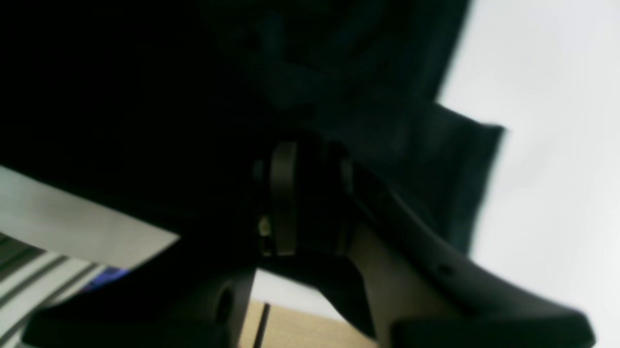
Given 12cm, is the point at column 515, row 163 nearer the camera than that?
nope
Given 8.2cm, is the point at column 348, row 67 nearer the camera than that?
nope
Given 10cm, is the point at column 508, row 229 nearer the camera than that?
nope
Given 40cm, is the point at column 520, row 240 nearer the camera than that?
yep
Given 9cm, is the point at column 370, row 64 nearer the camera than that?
nope
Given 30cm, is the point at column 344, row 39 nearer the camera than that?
yep
